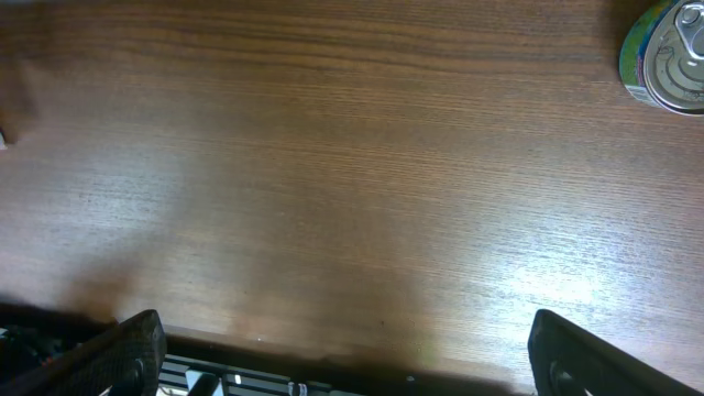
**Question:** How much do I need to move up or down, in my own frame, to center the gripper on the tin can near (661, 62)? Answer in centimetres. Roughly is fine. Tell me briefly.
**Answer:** The tin can near (661, 62) is 6 centimetres up.

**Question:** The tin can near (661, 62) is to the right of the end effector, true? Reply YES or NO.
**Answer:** YES

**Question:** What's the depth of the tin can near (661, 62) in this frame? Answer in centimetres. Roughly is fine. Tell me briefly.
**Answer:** That's 21 centimetres.

